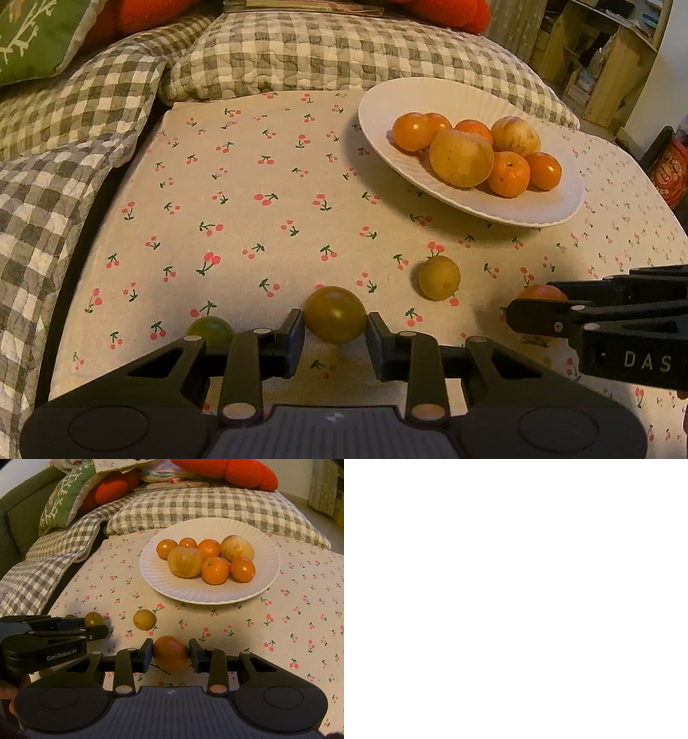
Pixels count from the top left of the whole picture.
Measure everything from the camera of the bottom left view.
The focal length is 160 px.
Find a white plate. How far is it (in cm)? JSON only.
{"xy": [267, 579], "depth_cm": 16.8}
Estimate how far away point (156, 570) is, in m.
0.23
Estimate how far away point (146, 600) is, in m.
0.24
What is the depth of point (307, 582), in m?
0.20
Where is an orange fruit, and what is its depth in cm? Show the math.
Position in the image: (172, 653)
Opposite edges: (169, 635), (172, 672)
Size in the image = √((172 − 169)² + (672 − 635)²) = 37 px
Real size ≈ 3.2 cm
Distance = focal length × real size ÷ size in the image = 160 × 3.2 ÷ 37 = 13.8 cm
